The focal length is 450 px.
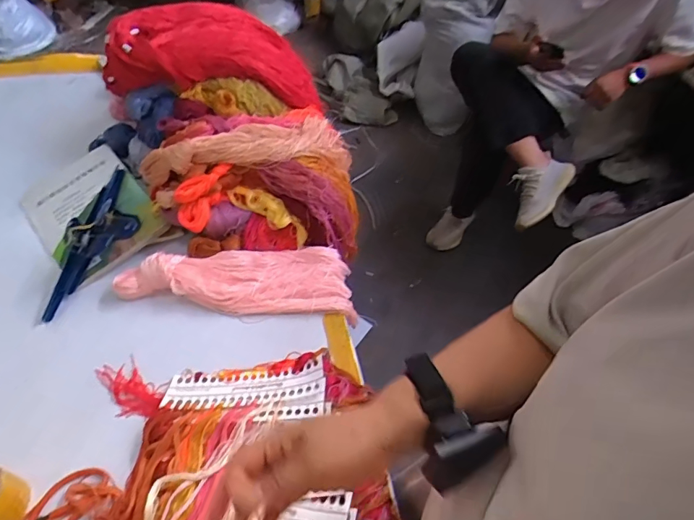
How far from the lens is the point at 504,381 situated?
385 mm

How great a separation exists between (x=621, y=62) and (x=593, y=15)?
239 millimetres

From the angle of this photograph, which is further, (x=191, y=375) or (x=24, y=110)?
(x=24, y=110)

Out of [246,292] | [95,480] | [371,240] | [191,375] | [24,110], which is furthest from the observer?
[371,240]

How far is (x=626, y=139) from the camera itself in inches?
79.83

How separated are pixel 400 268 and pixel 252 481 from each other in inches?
63.32

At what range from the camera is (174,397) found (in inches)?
27.94

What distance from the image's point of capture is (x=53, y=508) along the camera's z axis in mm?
616

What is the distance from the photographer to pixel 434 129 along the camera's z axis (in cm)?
268.0

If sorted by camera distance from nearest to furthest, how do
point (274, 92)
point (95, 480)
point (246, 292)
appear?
point (95, 480) < point (246, 292) < point (274, 92)

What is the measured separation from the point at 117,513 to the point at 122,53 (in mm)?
819

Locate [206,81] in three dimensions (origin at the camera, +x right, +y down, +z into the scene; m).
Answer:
(-0.297, -0.378, 0.954)

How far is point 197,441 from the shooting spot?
654 millimetres

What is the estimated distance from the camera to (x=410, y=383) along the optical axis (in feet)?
1.286

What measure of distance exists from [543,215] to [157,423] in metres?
1.254

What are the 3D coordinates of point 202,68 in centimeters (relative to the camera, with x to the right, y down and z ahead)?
(-30.2, -40.0, 94.0)

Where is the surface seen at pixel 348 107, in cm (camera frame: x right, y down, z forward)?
(1.0, -87.0, 258.2)

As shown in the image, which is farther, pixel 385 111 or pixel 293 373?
pixel 385 111

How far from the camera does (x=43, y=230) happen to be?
0.942 m

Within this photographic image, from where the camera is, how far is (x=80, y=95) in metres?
1.216

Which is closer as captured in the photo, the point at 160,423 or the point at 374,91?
the point at 160,423

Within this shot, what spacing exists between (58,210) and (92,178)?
0.311 ft

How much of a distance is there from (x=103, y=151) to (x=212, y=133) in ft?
1.101
